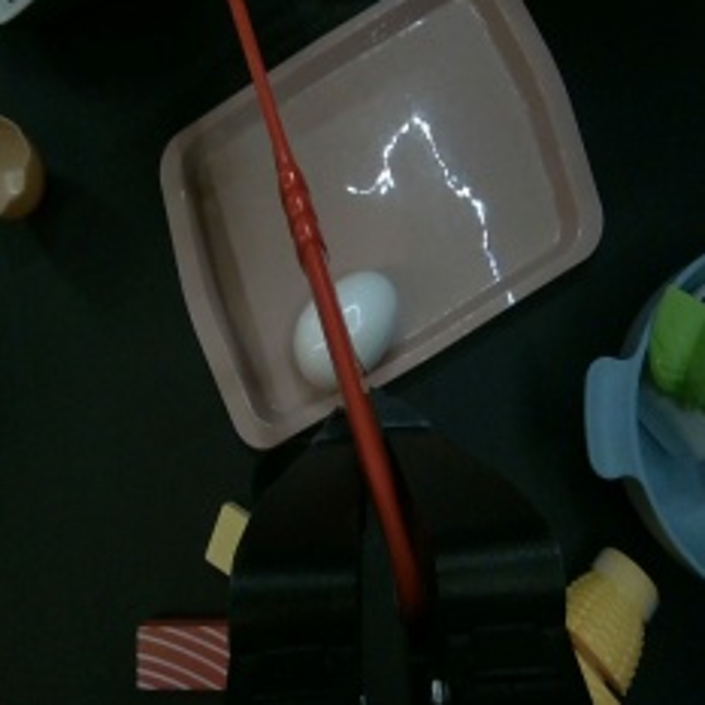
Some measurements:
Q: camera to the point at (231, 183) distance pls
Answer in a sentence.
A: Looking through the camera, the point at (231, 183) is about 30.2 cm away.
Q: distance from camera to the pink tray at (506, 110)? Use a full sentence.
A: The camera's distance to the pink tray at (506, 110) comes out to 28.6 cm.
Q: In this picture, how far from the camera is the point at (71, 55)? Answer in a sentence.
A: The camera sees the point at (71, 55) at a depth of 32.7 cm.
Q: Which is more close to camera, the point at (645, 373) or the point at (158, 691)? Answer in a sentence.
A: Checking the point at (645, 373) against the point at (158, 691), the one with less depth is the point at (645, 373).
Q: Find the real distance, not the image one, between the point at (177, 494) and the pink tray at (506, 110). Answer in a sentence.
A: The real-world distance between the point at (177, 494) and the pink tray at (506, 110) is approximately 26.5 cm.
Q: The point at (573, 28) is how far from the camera? Answer in a sentence.
A: The distance between the lens and the point at (573, 28) is 29.0 cm.
Q: Determine whether the point at (59, 334) is located at a distance greater than 15 cm from the camera.
A: yes
Q: Where along the depth axis is the point at (177, 494), counting from the camera? Answer in a sentence.
A: Looking through the camera, the point at (177, 494) is about 28.6 cm away.
